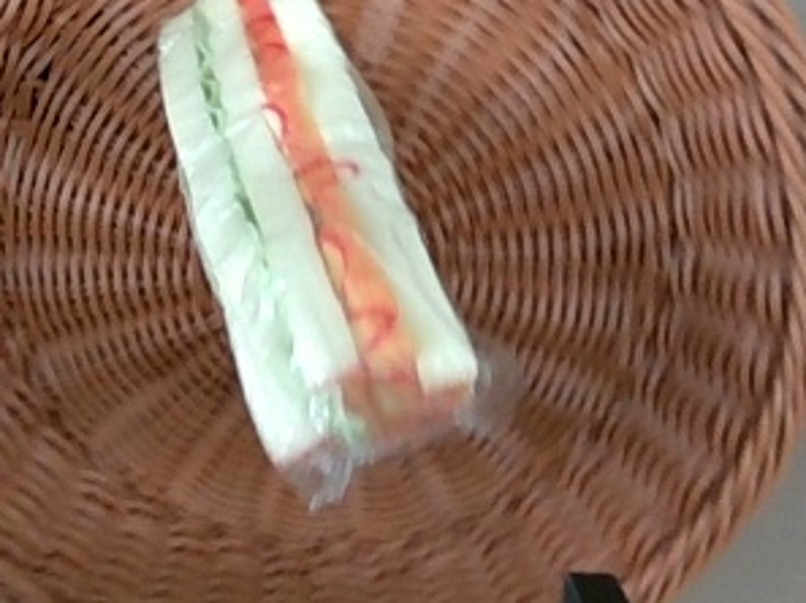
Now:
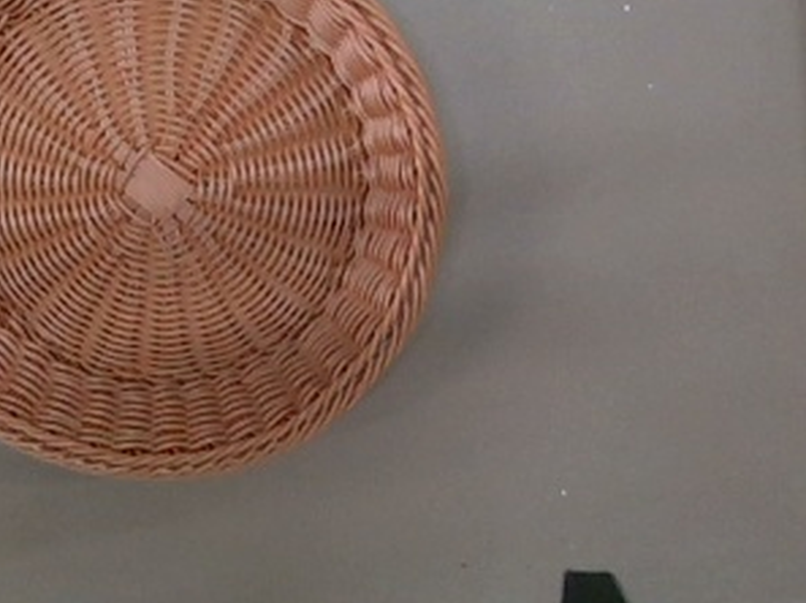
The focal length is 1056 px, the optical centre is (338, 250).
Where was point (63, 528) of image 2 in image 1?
out of view
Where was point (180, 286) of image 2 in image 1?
hidden
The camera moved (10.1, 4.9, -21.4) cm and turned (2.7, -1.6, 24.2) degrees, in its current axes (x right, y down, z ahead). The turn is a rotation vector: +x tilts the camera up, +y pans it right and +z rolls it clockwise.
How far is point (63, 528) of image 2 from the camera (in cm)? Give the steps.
In image 1: out of view, so can't triangulate
Estimated depth ~ 61.1 cm
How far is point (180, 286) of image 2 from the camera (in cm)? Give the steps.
In image 1: hidden, so can't triangulate
Estimated depth ~ 56.2 cm
